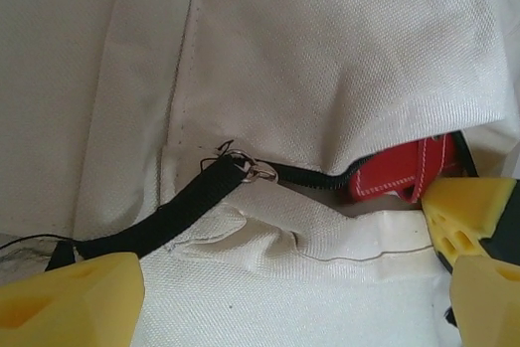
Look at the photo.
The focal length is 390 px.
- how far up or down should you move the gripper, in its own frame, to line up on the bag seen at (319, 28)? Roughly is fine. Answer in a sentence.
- Move the gripper 44 mm up.
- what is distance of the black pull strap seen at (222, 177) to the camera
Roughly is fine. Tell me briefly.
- Approximately 115 mm.
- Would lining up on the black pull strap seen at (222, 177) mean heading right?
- no
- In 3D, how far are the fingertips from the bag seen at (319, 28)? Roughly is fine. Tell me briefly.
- roughly 80 mm
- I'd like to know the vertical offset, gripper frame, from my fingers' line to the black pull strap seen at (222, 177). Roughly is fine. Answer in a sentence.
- Go 9 mm up.
